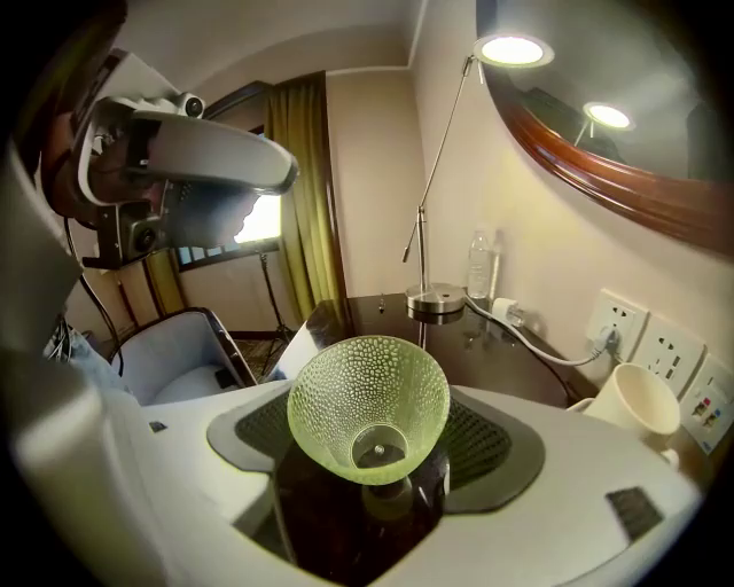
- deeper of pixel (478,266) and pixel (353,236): Pixel (353,236).
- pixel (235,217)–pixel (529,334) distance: 50.4 centimetres.
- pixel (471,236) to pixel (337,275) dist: 85.6 centimetres.
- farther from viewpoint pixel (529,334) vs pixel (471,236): Pixel (471,236).
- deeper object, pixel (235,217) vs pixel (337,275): Pixel (337,275).
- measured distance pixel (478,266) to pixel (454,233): 28.9 centimetres.
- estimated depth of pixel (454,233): 68.7 centimetres.
